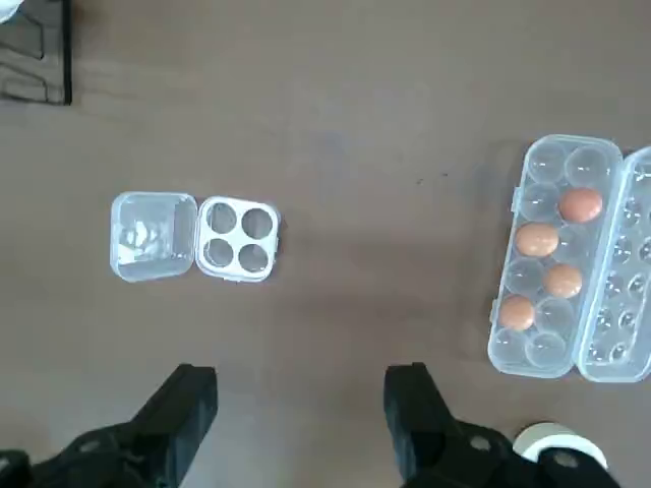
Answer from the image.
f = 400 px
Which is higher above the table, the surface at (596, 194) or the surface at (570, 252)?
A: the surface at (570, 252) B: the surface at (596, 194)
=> B: the surface at (596, 194)
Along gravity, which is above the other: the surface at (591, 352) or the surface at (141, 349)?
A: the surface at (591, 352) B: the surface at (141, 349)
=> A: the surface at (591, 352)
